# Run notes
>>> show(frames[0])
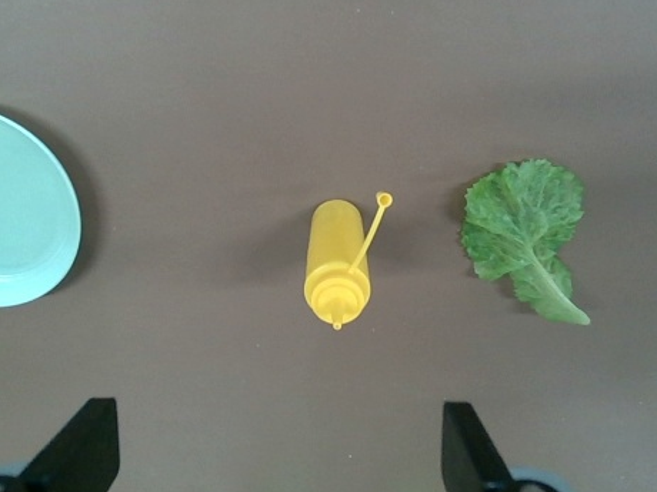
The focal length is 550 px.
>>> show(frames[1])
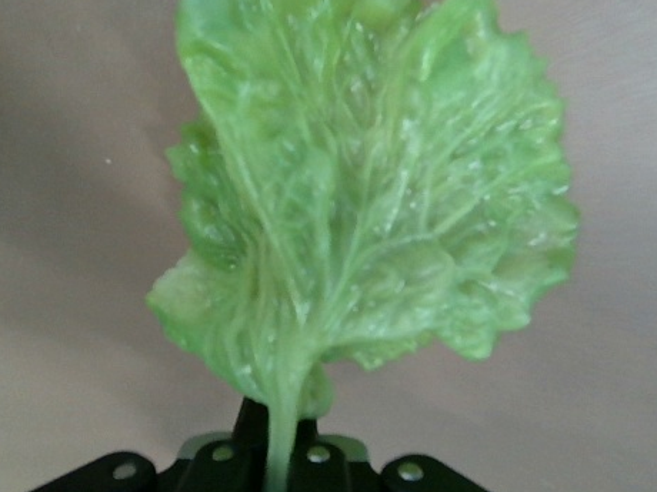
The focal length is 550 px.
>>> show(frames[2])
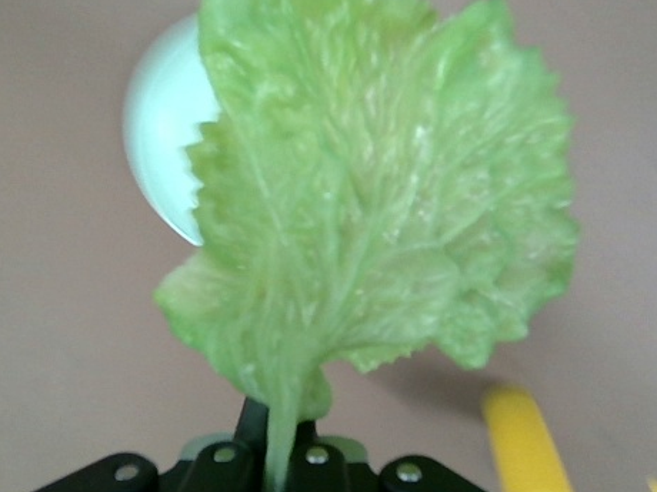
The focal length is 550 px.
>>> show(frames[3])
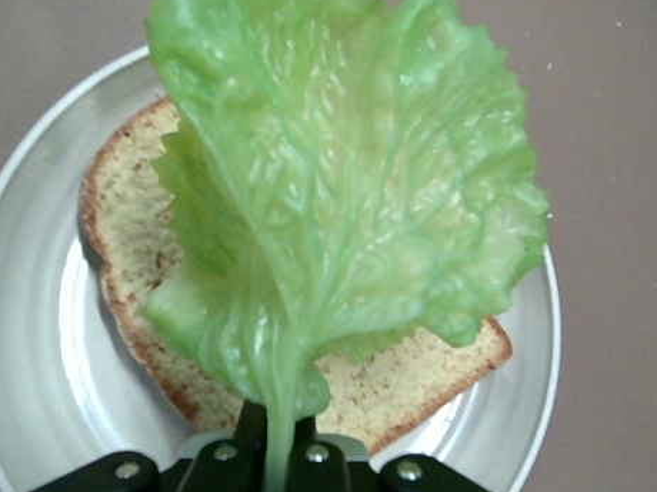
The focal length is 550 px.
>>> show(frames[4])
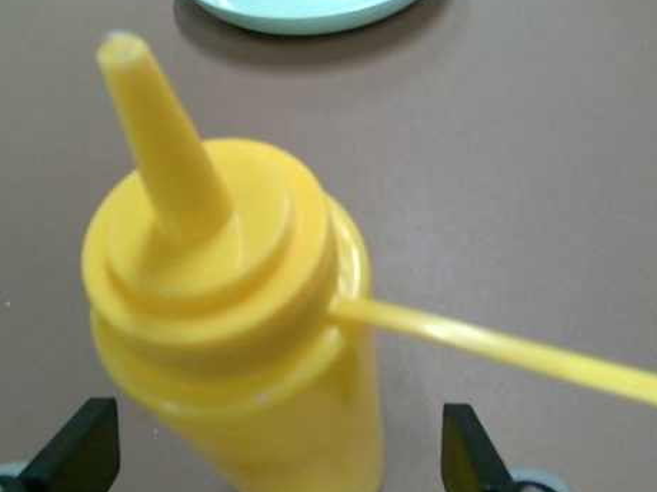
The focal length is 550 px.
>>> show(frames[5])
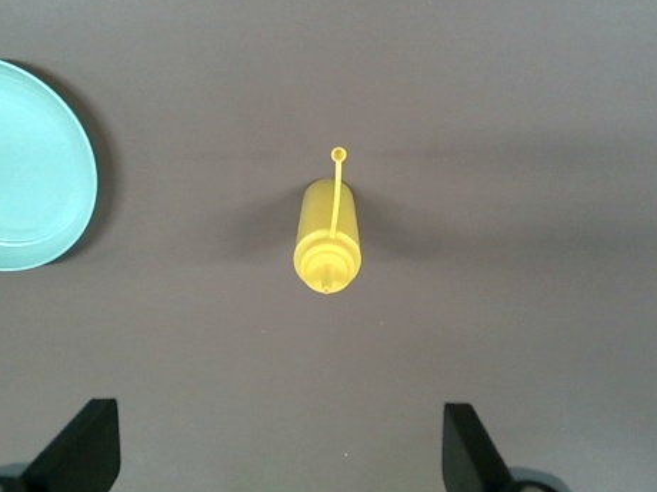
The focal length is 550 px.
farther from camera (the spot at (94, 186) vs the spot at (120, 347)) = spot at (120, 347)
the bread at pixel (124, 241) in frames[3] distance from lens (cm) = 17.3
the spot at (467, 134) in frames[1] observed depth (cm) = 13.1
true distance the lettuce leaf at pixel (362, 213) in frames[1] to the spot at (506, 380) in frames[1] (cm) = 7.9
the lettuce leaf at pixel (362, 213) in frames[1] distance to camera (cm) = 13.0
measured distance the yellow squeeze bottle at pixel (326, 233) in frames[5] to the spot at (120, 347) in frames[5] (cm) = 31.2
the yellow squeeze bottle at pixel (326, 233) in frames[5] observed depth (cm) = 38.3
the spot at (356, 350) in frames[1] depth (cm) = 14.3
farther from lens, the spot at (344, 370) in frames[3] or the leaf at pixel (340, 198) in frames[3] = spot at (344, 370) in frames[3]
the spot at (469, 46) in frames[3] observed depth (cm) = 13.3
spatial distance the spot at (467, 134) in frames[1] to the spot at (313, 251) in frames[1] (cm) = 4.6
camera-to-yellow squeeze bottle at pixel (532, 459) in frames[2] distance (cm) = 42.0
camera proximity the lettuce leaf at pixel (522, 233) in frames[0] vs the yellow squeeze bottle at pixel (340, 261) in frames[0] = yellow squeeze bottle
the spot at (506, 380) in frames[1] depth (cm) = 17.2
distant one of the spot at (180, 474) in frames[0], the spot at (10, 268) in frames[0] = spot at (180, 474) in frames[0]
